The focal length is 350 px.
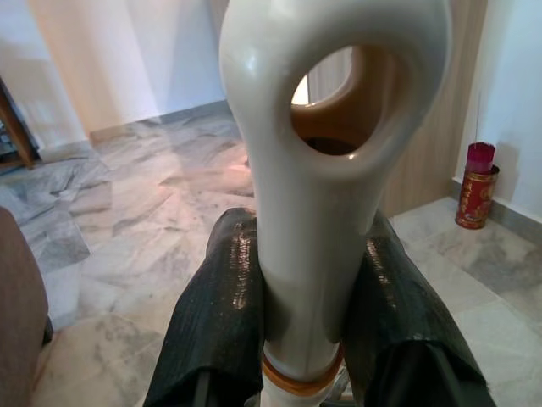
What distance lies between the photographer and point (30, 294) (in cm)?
89.6

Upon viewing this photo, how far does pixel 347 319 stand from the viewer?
0.08 metres

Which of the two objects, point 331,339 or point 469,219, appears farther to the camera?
point 469,219

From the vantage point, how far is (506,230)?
3.917ft

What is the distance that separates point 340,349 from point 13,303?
39.35 inches

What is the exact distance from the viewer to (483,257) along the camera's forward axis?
1.10m

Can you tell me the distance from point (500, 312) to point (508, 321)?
30mm

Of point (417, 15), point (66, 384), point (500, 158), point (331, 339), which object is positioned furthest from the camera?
point (500, 158)

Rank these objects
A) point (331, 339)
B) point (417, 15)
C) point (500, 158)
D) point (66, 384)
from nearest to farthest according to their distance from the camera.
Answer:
point (417, 15) < point (331, 339) < point (66, 384) < point (500, 158)

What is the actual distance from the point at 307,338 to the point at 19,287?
1.03m

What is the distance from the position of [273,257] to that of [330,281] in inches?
0.47

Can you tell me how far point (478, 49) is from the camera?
3.626 feet

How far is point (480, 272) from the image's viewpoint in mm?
1050

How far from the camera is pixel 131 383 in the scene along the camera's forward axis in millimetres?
889

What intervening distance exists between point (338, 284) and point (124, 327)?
114.1cm

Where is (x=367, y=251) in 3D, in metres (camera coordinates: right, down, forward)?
(0.020, 0.011, 0.074)

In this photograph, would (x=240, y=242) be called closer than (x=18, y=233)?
Yes

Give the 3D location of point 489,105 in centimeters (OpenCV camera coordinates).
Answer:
(71.4, -31.7, 113.2)

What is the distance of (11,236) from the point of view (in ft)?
2.90

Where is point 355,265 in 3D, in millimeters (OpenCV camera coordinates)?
(15, 12, 64)

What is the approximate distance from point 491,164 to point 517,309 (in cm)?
45.3

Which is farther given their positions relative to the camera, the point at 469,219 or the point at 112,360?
the point at 469,219

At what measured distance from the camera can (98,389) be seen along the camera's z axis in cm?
88.6
